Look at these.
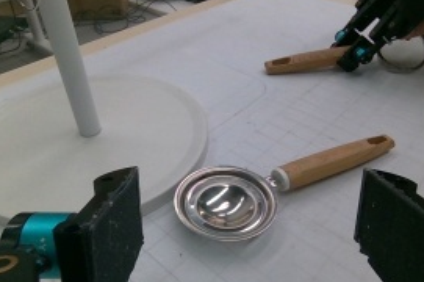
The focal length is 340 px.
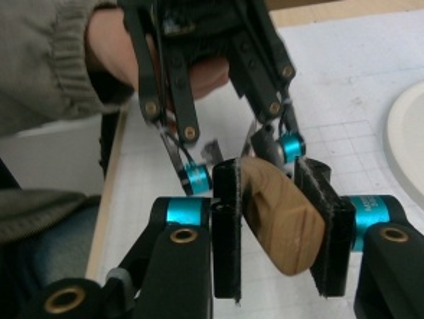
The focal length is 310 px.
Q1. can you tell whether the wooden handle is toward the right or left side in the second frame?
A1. Right

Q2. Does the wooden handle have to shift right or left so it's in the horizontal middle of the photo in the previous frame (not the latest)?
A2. Left

